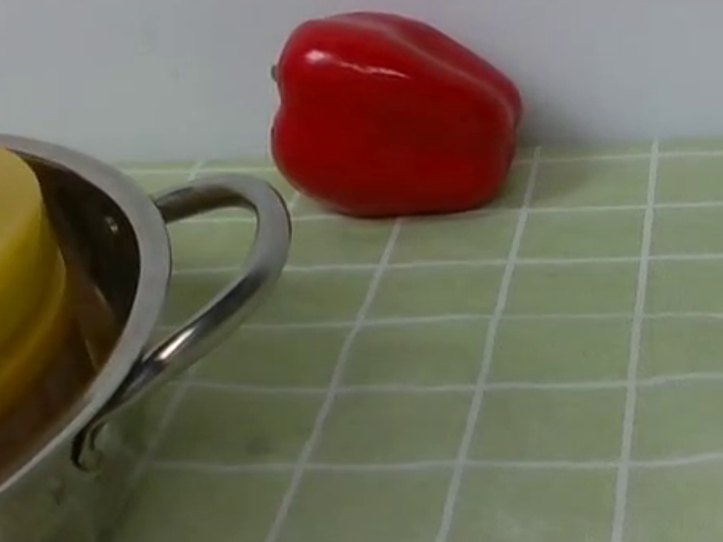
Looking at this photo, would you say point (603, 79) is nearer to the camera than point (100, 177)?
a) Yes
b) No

b

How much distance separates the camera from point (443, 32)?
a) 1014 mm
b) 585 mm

b

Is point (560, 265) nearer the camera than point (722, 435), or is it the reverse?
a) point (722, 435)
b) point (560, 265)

a

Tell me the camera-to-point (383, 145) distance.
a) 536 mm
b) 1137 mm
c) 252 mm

a

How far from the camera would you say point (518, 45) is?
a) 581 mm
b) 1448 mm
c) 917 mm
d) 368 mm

a

